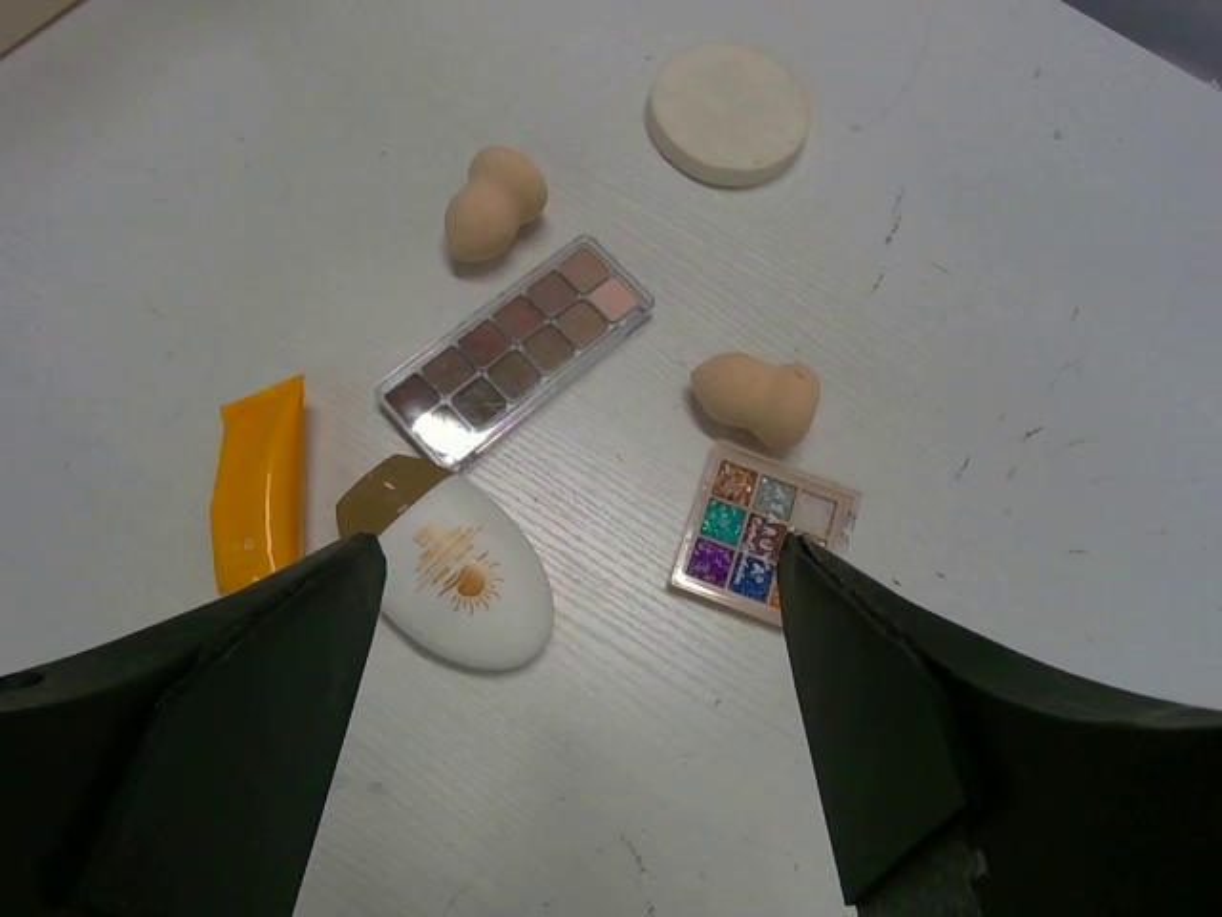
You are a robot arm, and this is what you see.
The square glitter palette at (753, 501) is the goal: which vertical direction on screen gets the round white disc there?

down

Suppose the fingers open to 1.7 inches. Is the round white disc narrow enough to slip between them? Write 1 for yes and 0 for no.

0

